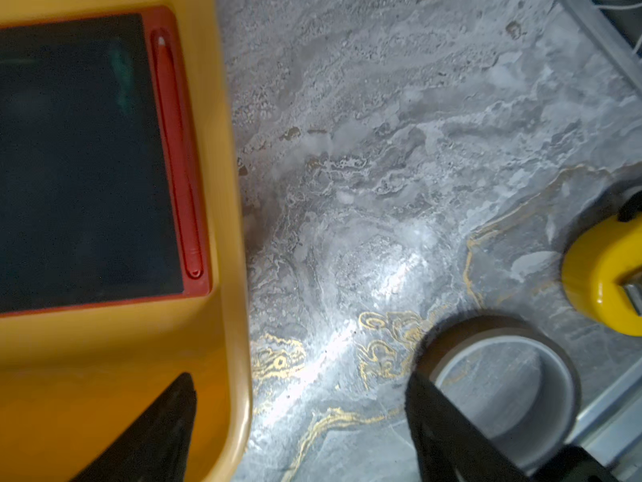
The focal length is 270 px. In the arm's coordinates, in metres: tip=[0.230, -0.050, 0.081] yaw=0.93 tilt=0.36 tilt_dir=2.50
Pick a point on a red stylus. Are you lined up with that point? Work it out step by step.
Red stylus: pixel (163, 57)
Spot straight below the gripper: (305, 314)
Offset right in the picture ≈ -0.076 m
Offset up in the picture ≈ 0.133 m
Picture right, in the arm's axes = (cos(yaw), sin(yaw)) = (cos(0.93), sin(0.93)) = (0.598, 0.802)
Picture up, in the arm's axes = (-sin(yaw), cos(yaw)) = (-0.802, 0.598)
Move = offset right × picture right + offset up × picture up = -0.076 × (0.598, 0.802) + 0.133 × (-0.802, 0.598) = (-0.152, 0.019) m
New position = tip + move = (0.230, -0.050) + (-0.152, 0.019) = (0.078, -0.031) m
Length of the move = √((-0.152)² + 0.019²) = 0.153 m
Lined up (within 0.02 m)? 0.153 ≥ 0.02, so no
